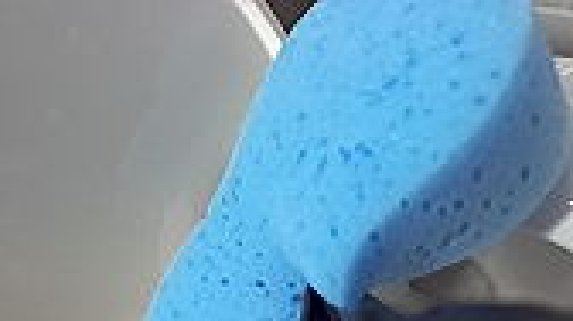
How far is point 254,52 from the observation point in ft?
0.784

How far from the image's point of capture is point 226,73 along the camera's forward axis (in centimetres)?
23.7

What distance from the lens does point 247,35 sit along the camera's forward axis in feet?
0.766

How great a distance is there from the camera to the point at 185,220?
0.839ft

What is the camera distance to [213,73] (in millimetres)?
232

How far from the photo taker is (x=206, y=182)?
9.92 inches

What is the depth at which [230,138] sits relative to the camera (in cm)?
25.2
